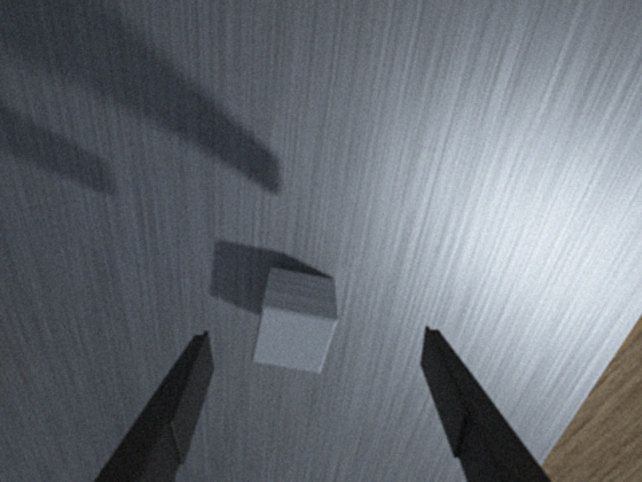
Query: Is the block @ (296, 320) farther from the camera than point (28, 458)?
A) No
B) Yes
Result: A
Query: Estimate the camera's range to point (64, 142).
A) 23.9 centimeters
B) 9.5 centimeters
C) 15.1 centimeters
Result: C
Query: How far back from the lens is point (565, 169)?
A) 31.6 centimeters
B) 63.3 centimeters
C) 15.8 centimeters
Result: C
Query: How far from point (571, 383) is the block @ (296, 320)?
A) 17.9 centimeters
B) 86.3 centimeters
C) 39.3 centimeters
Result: A
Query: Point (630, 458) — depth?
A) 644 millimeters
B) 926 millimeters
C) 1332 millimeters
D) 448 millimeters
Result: C
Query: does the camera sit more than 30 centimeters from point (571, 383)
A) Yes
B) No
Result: B
